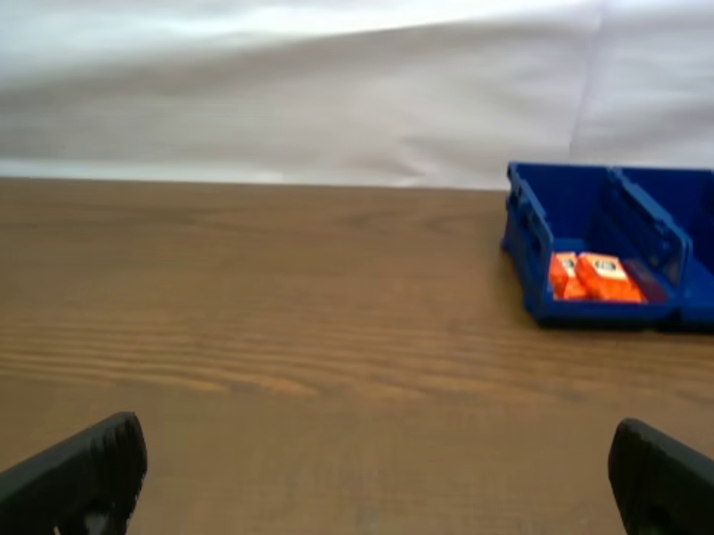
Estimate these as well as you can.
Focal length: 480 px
- Please estimate how far the orange box @ <607, 283> lies ahead of the gripper tips along its pointing axis. I need it in mm. Leave out the unit.
= 272
- Can you confirm the orange box @ <607, 283> lies to the right of the end effector? Answer yes or no.
= Yes
